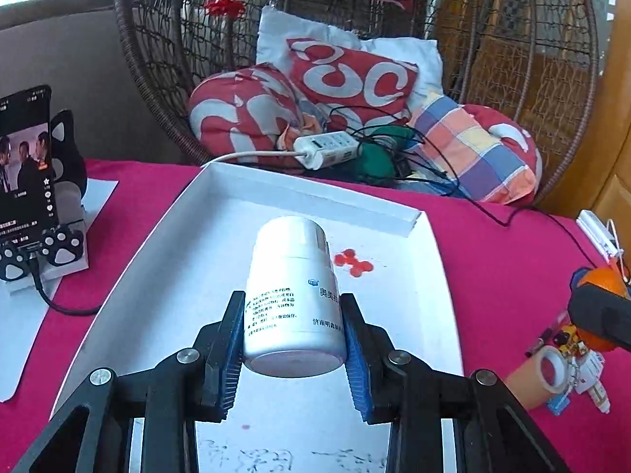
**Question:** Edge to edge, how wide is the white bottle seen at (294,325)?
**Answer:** 3.1 cm

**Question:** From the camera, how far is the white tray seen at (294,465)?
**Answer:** 14.5 cm

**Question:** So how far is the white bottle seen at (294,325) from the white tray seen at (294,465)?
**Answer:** 13.4 cm

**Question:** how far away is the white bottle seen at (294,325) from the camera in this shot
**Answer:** 8.5 cm

